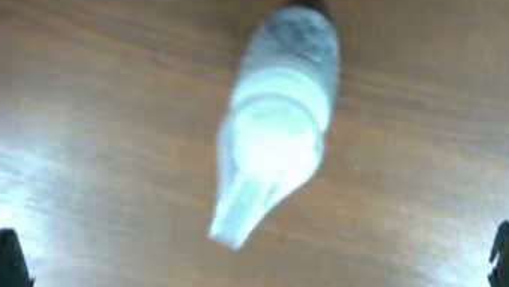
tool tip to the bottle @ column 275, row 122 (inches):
3
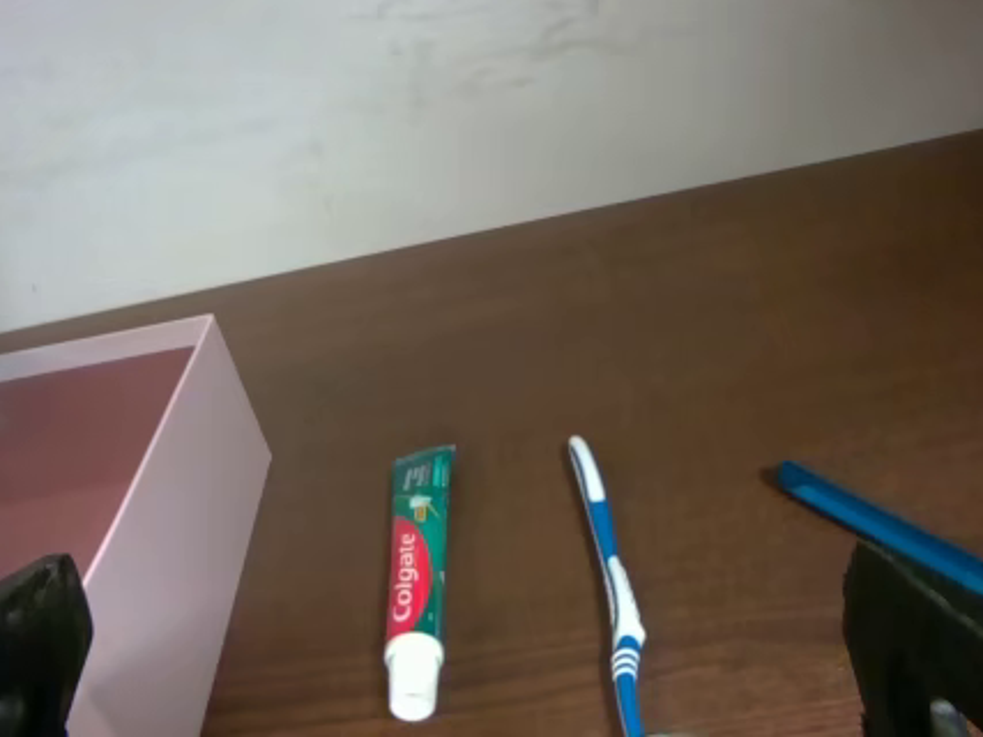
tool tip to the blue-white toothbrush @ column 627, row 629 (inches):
8
